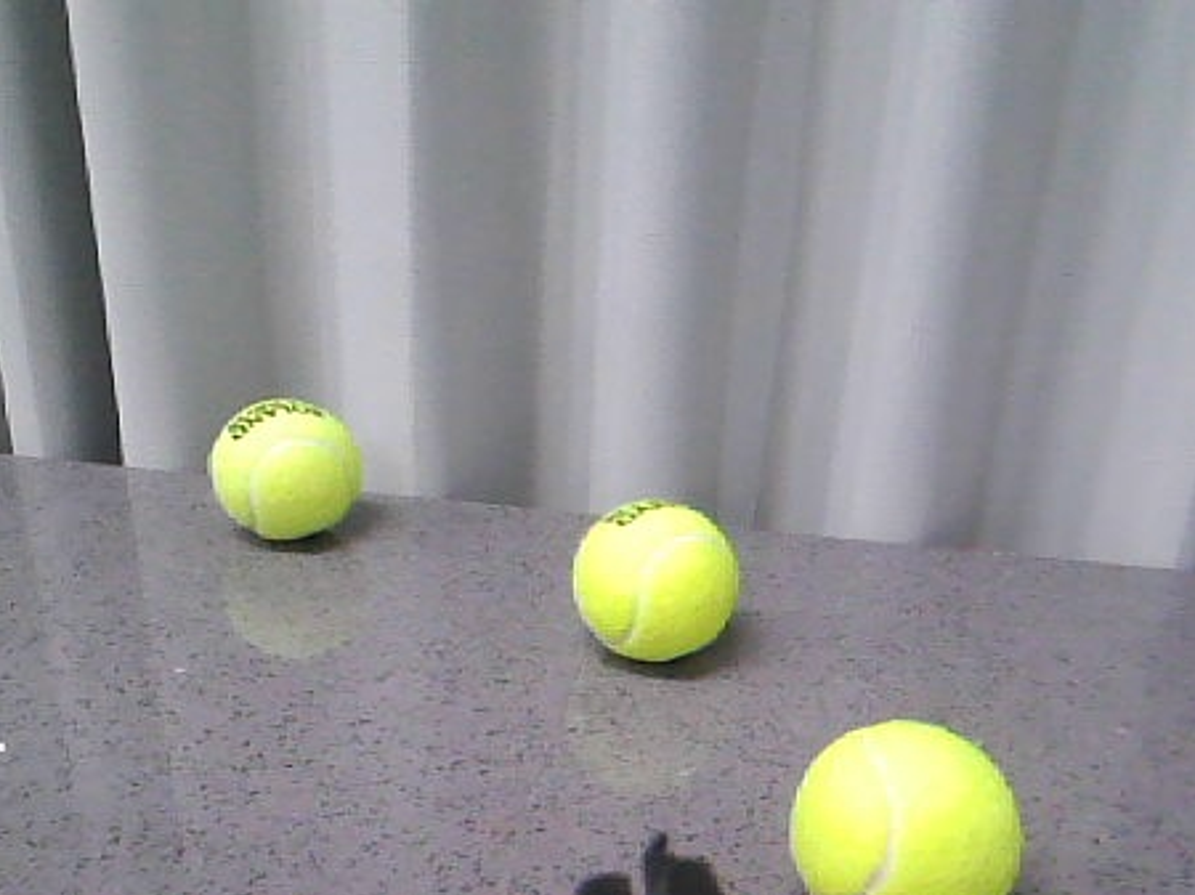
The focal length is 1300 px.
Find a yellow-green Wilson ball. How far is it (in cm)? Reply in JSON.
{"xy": [906, 824], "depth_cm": 36.5}
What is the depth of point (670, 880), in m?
0.11
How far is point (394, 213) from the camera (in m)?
0.63
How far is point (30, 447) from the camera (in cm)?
71.7
